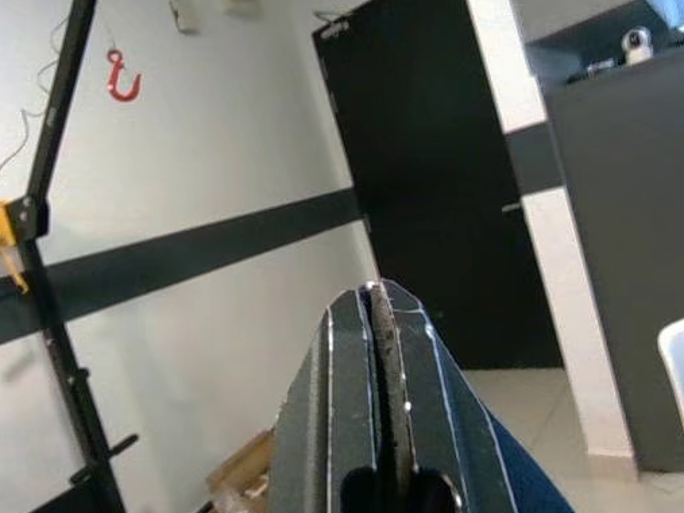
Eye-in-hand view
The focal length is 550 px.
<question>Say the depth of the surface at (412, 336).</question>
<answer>Maybe 86 mm.</answer>
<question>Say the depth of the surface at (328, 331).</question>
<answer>Maybe 89 mm.</answer>
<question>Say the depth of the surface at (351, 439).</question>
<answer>Maybe 71 mm.</answer>
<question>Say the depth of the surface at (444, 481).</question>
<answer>Maybe 66 mm.</answer>
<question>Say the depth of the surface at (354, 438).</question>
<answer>Maybe 71 mm.</answer>
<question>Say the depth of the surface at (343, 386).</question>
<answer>Maybe 78 mm.</answer>
